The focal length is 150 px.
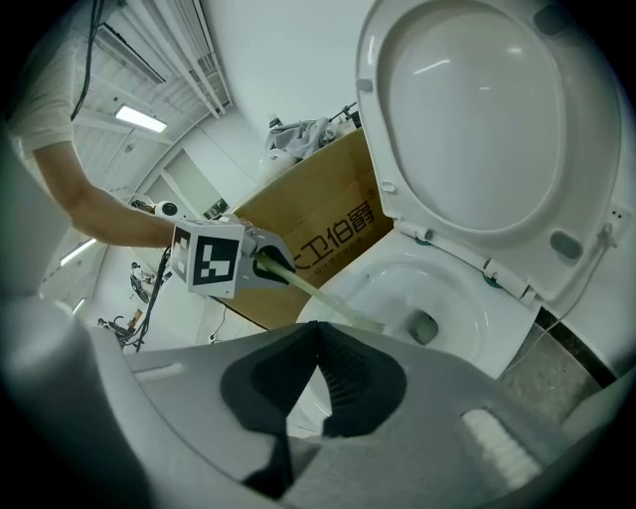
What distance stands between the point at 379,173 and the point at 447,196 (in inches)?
5.79

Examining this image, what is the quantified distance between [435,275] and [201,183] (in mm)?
4067

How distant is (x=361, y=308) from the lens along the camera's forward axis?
14.83 inches

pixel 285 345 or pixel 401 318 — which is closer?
pixel 285 345

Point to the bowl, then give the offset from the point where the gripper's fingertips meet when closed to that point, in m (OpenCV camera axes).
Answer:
(452, 303), offset (0.291, 0.062, 0.142)

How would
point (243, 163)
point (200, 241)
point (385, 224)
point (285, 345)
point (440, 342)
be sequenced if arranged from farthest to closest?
point (243, 163) → point (385, 224) → point (440, 342) → point (200, 241) → point (285, 345)

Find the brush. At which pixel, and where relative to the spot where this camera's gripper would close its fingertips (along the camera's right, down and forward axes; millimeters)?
(322, 295), offset (14, 42, 198)

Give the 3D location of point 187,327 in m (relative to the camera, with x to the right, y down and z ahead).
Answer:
(-1.490, 0.880, 1.272)

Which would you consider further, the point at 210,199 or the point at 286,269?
the point at 210,199

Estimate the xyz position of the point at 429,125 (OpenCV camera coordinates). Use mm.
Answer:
(156, -175, 147)

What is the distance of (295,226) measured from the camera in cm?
39.0

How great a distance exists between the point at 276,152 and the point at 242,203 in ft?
0.73

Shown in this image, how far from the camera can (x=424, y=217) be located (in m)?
0.25

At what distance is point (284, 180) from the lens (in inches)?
12.80

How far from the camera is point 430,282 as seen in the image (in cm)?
30.2

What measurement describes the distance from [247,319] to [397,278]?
20.16 inches

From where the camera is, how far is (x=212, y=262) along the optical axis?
0.450ft

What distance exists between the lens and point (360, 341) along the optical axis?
7.5 cm

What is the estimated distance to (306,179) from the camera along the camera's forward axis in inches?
13.48
